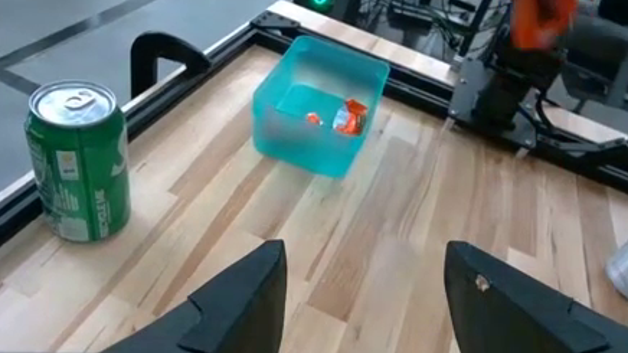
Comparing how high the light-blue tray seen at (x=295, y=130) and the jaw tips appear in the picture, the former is higher.
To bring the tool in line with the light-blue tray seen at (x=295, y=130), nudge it left.
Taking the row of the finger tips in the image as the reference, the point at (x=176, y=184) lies above it.
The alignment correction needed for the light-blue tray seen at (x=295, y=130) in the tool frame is 0.045 m to the left and 0.058 m down.
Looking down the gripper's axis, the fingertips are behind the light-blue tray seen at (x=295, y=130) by 0.378 m.
